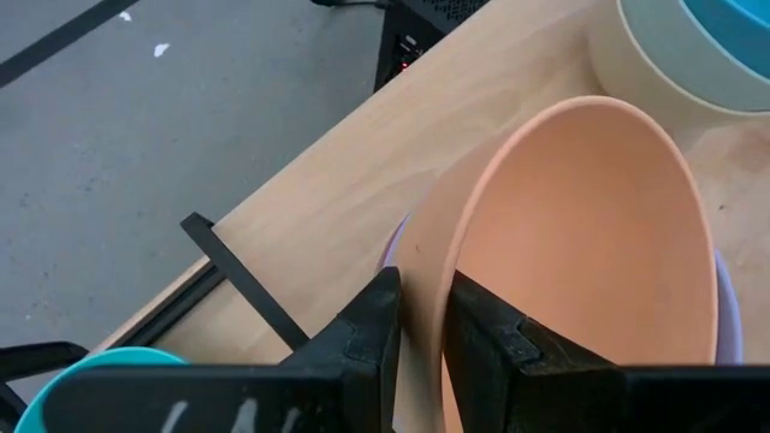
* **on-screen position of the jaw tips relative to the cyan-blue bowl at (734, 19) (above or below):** Below
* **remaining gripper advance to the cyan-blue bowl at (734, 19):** 11.3 centimeters
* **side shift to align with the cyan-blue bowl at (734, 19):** 15.7 centimeters to the right
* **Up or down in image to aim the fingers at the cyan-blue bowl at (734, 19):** Up
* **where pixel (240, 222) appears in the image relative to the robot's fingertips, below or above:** Above
